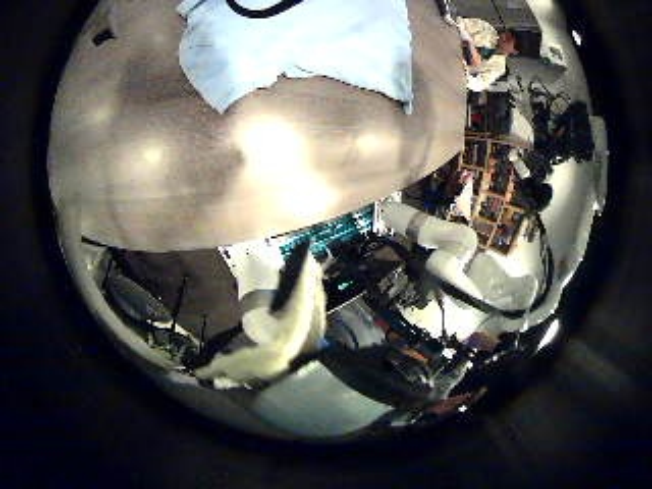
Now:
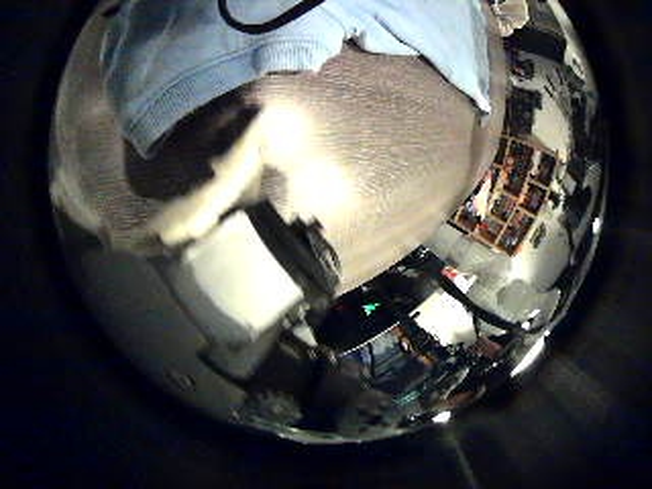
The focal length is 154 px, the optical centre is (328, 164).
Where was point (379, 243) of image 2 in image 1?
[316, 178]
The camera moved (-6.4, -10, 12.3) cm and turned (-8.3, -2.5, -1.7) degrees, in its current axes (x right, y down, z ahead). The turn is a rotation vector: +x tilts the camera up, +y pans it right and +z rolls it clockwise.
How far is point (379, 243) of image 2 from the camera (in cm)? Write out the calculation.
Same point in image 1: (316, 178)
Lens distortion: too large to triangulate
Depth ≈ 14.9 cm
